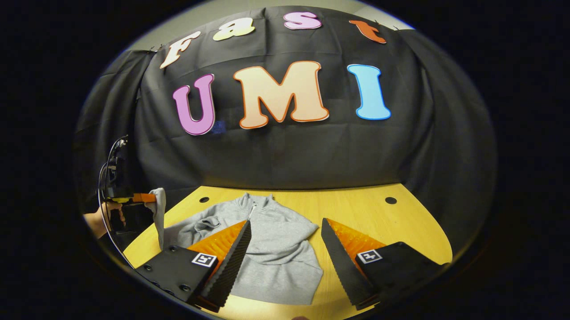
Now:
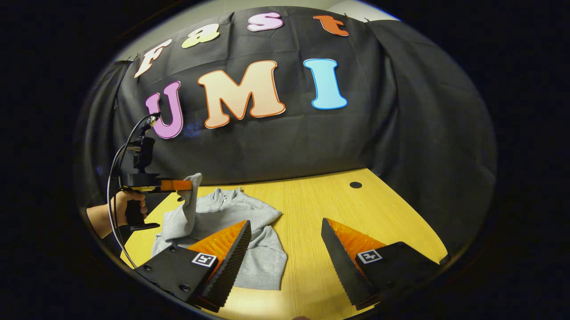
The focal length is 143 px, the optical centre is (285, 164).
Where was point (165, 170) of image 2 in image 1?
[191, 169]
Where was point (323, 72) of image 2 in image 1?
[368, 80]
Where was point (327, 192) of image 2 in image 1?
[363, 206]
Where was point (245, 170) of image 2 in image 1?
[279, 177]
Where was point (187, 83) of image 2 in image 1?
[221, 77]
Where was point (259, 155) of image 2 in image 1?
[297, 162]
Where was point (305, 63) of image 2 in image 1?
[349, 68]
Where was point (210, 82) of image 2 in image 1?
[248, 78]
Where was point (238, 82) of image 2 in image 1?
[279, 81]
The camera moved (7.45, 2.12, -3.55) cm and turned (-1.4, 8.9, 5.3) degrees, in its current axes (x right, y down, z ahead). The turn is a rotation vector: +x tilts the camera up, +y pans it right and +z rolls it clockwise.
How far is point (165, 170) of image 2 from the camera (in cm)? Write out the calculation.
Same point in image 1: (191, 169)
Lens distortion: too large to triangulate
Depth ≈ 64.4 cm
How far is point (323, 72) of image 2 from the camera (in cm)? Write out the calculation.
Same point in image 1: (368, 80)
Lens distortion: too large to triangulate
Depth ≈ 52.8 cm
